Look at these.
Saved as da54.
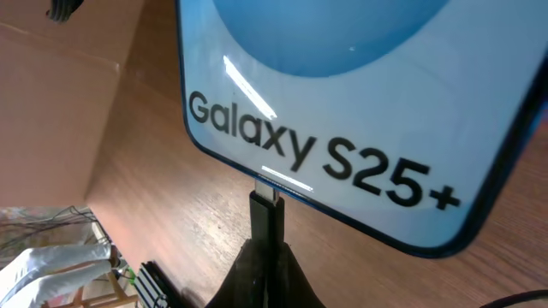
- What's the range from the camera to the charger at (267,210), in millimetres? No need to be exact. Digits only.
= 87
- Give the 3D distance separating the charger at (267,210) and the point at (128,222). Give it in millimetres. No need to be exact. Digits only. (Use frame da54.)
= 648
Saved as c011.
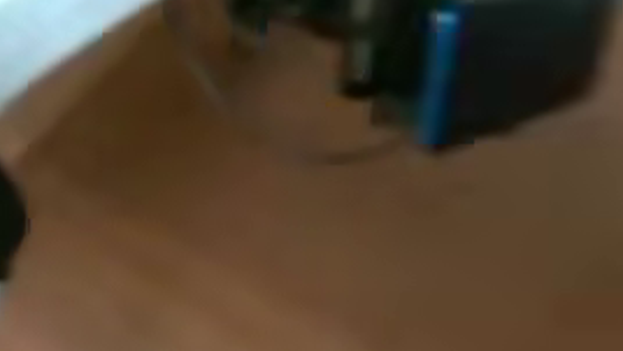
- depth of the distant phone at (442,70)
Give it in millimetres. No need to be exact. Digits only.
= 346
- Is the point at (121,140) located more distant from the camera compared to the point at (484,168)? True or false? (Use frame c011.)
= True
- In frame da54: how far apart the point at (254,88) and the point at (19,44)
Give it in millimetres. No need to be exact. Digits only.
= 722
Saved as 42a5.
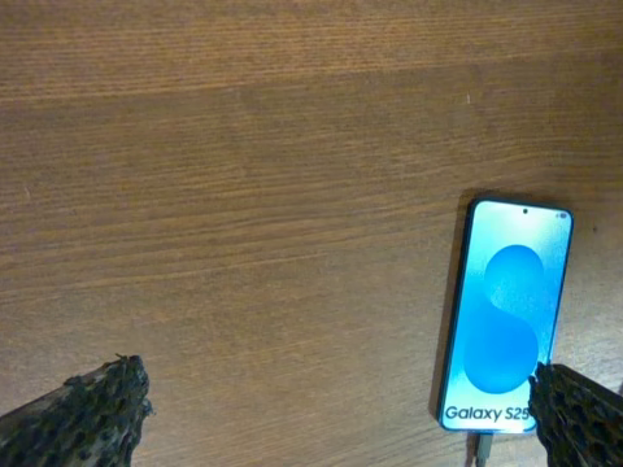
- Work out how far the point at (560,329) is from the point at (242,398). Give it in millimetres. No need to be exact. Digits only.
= 226
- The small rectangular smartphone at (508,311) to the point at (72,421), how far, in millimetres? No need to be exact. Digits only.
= 263
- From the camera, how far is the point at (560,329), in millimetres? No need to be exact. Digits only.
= 290
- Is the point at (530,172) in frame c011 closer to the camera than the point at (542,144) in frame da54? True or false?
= False
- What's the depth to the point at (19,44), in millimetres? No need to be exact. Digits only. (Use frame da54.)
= 546
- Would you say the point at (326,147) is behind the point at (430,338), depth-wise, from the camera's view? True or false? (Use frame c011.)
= True
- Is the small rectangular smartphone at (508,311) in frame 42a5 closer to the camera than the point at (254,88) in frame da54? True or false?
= False
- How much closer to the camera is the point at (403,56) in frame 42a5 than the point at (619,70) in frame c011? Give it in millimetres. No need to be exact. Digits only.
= 429
